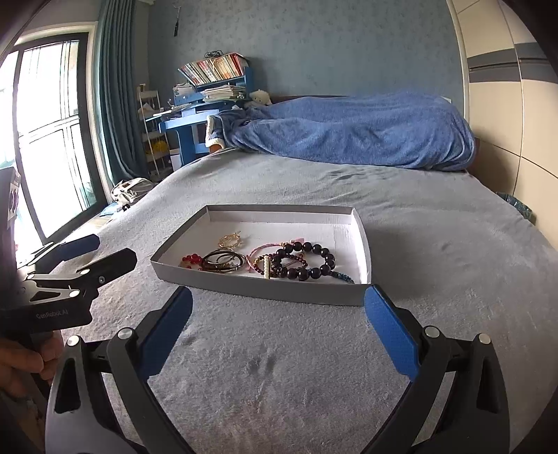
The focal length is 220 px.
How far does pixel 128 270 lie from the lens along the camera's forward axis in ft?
0.44

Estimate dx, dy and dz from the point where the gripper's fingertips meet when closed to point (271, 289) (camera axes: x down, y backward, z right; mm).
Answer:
(31, -105, -7)

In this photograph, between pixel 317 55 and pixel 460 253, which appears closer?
pixel 460 253

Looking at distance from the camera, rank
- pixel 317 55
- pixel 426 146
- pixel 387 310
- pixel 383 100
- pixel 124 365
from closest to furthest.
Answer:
pixel 124 365 < pixel 387 310 < pixel 426 146 < pixel 383 100 < pixel 317 55

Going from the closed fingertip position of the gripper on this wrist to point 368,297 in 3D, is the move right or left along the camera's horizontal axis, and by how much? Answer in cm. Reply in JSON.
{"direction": "right", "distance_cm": 5.0}

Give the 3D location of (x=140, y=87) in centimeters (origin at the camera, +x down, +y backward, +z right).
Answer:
(-145.7, -150.7, -140.1)

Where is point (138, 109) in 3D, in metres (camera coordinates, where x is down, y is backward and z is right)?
(-1.216, -1.595, -1.395)

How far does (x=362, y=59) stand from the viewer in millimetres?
1211

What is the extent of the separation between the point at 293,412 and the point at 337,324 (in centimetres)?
10.6

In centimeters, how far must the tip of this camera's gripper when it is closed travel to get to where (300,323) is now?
10.9

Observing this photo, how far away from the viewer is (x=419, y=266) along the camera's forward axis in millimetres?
265

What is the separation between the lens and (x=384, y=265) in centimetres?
28.1

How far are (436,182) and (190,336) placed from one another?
32.78 inches

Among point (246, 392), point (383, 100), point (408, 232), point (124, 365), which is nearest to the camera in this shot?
point (124, 365)

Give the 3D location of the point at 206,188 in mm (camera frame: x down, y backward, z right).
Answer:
(-125, -632, -214)

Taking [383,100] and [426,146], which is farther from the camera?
[383,100]

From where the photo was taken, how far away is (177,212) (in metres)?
0.50

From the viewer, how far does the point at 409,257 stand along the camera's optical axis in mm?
286

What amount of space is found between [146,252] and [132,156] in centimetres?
191.0

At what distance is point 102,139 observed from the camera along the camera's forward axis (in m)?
1.31

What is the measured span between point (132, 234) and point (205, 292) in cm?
28.1

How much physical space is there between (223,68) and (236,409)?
197.0 cm

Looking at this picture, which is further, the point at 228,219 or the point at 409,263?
the point at 228,219

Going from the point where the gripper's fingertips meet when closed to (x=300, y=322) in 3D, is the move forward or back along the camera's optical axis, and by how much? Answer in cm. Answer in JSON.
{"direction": "forward", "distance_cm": 8.6}

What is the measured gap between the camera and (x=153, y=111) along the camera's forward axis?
173.1 cm

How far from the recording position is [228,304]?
0.801 ft

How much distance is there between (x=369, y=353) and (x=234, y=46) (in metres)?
2.19
